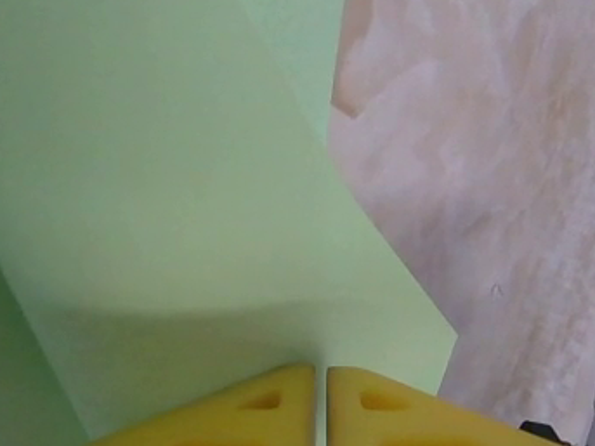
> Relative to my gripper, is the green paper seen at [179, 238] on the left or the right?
left
